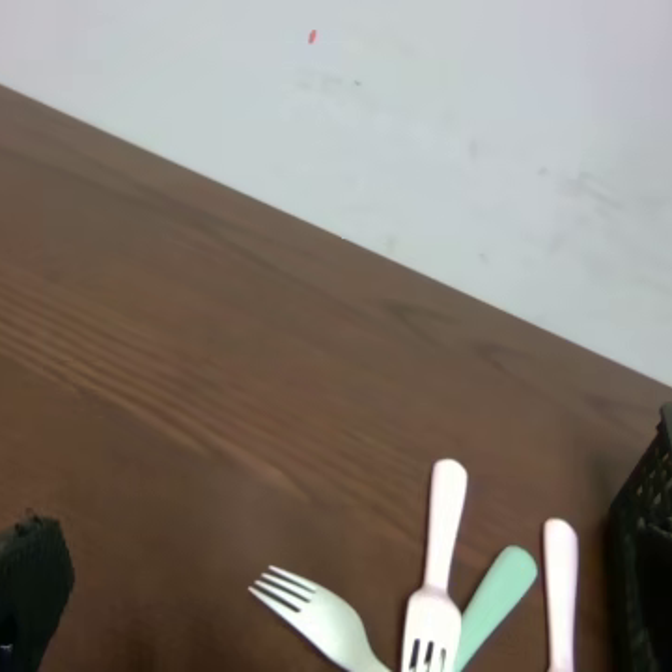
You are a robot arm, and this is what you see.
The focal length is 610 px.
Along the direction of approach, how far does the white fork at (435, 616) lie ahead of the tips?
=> Around 13.8 cm to go.
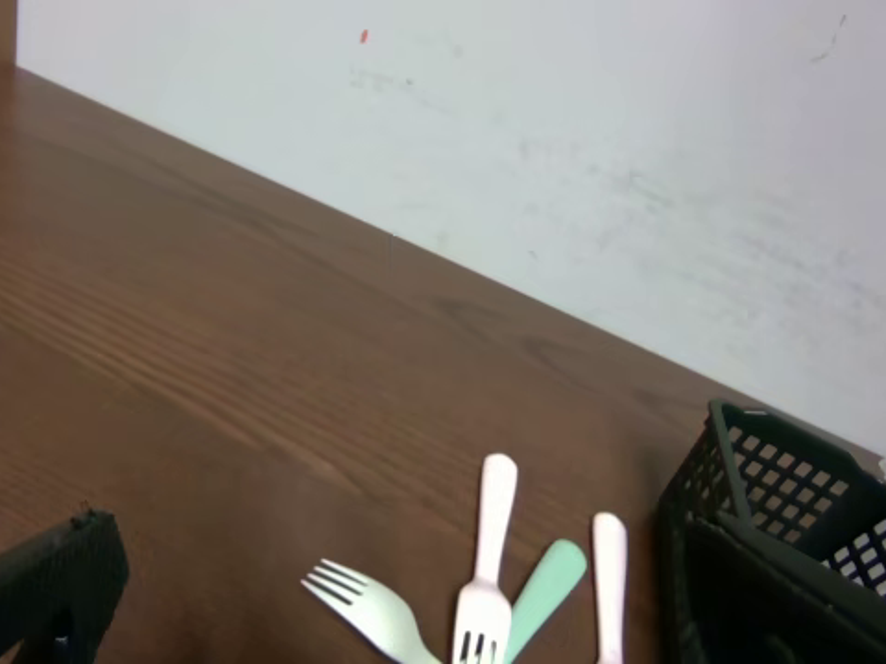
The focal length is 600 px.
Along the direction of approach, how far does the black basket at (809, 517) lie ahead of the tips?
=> Around 22.3 cm to go.
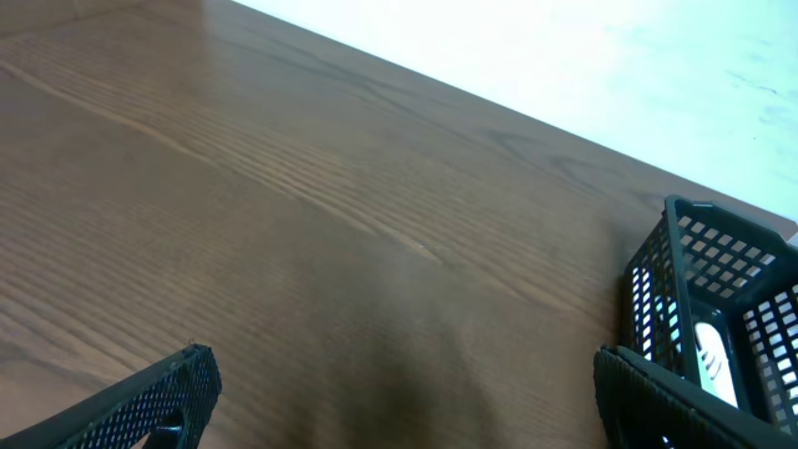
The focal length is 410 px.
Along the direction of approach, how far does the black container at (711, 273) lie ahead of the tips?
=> Around 23.9 cm to go.
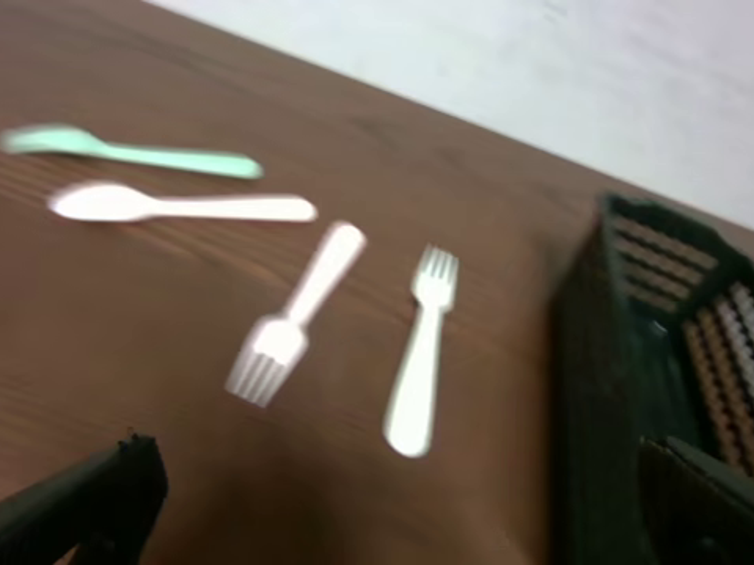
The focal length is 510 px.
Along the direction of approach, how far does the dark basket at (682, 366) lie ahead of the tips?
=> Around 23.8 cm to go.
